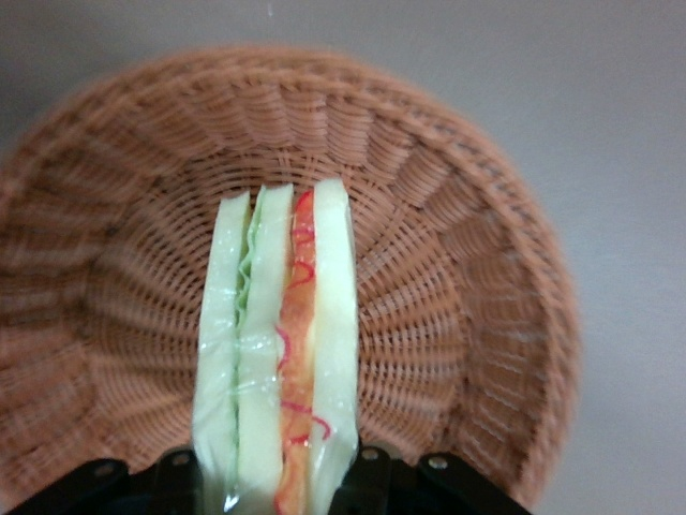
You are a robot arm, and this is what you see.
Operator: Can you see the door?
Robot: No
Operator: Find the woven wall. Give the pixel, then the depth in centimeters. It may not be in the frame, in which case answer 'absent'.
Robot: (472, 268), 21.3 cm
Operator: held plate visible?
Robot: No
